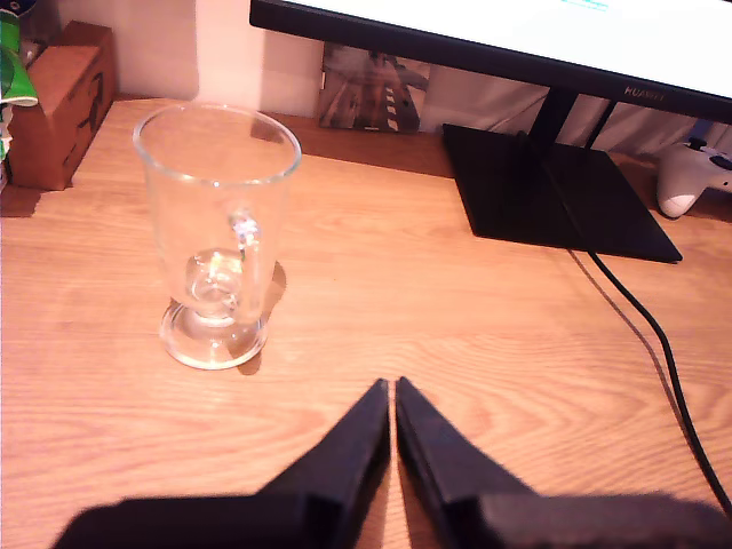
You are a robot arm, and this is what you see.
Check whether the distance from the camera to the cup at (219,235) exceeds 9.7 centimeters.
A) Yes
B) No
A) Yes
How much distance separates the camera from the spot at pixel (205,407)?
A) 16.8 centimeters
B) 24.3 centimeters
B) 24.3 centimeters
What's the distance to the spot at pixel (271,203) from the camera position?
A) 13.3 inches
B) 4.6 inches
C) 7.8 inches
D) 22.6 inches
C) 7.8 inches
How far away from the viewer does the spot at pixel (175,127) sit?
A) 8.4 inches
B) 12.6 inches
A) 8.4 inches
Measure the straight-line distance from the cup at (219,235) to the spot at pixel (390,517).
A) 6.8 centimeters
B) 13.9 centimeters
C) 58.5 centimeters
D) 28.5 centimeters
B) 13.9 centimeters
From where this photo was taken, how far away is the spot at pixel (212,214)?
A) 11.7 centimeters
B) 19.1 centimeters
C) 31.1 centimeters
B) 19.1 centimeters
